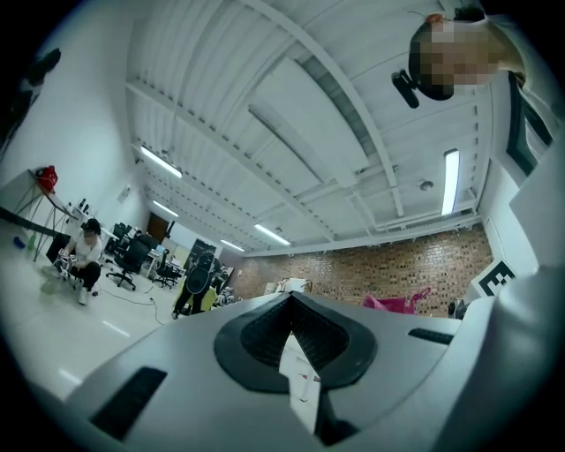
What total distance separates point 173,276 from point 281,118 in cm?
575.6

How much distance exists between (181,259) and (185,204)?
150.39 inches

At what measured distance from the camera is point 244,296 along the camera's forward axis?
17.079 feet

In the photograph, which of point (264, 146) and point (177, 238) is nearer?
point (264, 146)

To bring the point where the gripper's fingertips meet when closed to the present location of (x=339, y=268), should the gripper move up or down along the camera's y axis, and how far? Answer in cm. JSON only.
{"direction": "down", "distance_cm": 101.0}

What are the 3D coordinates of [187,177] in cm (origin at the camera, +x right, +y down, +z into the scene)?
(-258.0, -126.1, 287.4)

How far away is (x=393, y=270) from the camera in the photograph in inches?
84.12

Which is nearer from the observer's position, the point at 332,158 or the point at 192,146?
the point at 332,158

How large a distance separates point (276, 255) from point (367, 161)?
14.680 feet

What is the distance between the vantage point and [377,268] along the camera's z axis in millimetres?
2396

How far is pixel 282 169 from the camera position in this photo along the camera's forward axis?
7.348ft

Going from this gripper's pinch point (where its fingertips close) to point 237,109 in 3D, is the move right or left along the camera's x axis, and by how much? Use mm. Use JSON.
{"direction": "left", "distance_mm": 688}

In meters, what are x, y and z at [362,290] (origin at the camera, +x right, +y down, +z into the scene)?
(1.561, 1.361, 2.386)

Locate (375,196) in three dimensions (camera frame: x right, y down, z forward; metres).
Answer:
(1.499, -0.493, 1.989)

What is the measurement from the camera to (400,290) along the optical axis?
6.104 ft

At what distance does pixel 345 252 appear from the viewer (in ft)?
10.360

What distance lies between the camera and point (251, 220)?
395.4 centimetres

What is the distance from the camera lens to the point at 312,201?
108.96 inches

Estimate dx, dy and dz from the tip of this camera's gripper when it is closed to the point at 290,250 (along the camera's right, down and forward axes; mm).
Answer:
(130, 837, 4591)

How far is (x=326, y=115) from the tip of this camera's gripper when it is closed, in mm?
1573

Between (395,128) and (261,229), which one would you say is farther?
(261,229)

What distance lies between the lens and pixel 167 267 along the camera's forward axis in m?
3.512

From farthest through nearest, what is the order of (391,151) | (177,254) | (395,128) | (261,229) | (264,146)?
1. (177,254)
2. (261,229)
3. (264,146)
4. (391,151)
5. (395,128)

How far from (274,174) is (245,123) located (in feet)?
3.279

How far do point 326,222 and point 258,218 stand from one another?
1.984 metres

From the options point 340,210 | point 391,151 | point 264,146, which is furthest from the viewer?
point 340,210

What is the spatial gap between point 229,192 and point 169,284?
4.047 m
